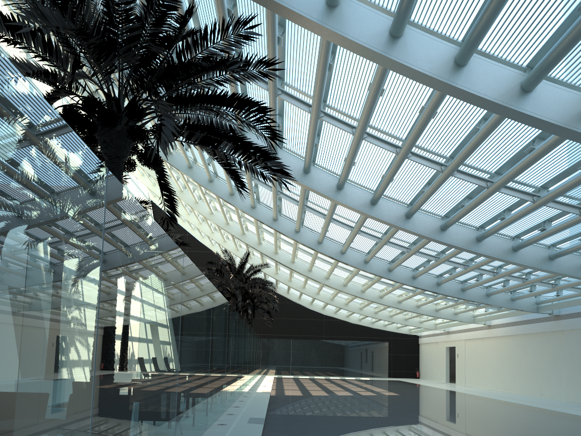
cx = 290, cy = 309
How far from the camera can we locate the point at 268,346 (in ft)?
117

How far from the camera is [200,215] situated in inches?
1215

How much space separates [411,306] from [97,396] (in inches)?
890

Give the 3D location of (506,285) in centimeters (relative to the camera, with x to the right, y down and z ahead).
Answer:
(754, -85, 1727)

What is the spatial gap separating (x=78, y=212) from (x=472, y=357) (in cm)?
2677

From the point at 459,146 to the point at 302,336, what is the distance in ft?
93.3

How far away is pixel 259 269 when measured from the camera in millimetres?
24528

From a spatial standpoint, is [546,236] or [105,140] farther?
[546,236]

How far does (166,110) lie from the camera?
5921 mm

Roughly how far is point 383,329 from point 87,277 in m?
34.7

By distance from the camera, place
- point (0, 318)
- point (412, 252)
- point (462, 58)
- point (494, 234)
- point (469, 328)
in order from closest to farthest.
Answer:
1. point (0, 318)
2. point (462, 58)
3. point (494, 234)
4. point (412, 252)
5. point (469, 328)

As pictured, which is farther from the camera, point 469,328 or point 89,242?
point 469,328

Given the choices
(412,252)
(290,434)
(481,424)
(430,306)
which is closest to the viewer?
(290,434)

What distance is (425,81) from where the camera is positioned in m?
6.78

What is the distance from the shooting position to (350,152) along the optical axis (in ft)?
34.5

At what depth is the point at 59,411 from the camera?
285 centimetres

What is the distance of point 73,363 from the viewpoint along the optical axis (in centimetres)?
302

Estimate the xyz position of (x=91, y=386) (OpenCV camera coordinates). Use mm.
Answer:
(-1338, 515, 3319)

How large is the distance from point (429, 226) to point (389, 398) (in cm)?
738

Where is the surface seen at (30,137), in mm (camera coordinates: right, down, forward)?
(-1280, -852, 2439)

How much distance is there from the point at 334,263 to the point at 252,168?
1293 cm

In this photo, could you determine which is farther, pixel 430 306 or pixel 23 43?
pixel 430 306

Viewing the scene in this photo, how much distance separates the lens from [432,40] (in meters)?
6.68
